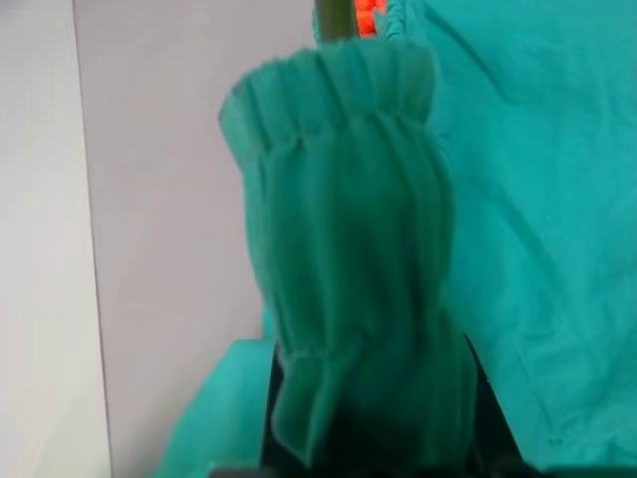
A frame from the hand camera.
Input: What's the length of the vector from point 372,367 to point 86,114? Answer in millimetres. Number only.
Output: 357
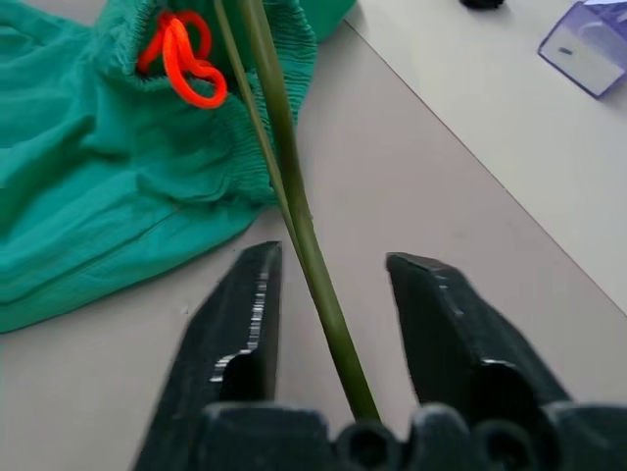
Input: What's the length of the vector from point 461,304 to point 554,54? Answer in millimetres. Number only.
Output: 502
